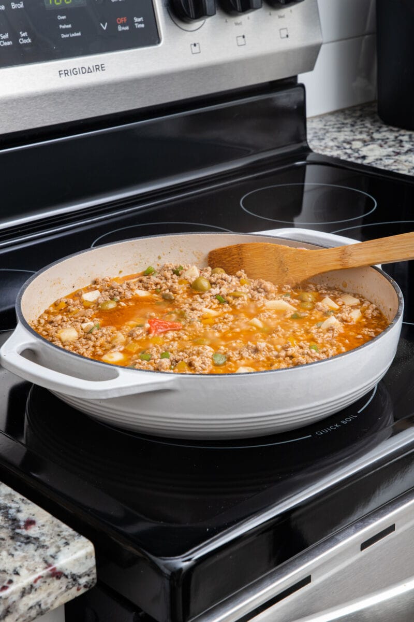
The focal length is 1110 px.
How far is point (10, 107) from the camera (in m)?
1.071
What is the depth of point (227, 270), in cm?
96.5
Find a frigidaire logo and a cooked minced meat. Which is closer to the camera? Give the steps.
Frigidaire logo: pixel (82, 70), depth ≈ 110.8 cm
Cooked minced meat: pixel (208, 321), depth ≈ 88.6 cm
Compare the depths: 88.6 < 110.8
Answer: cooked minced meat
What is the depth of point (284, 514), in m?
0.732
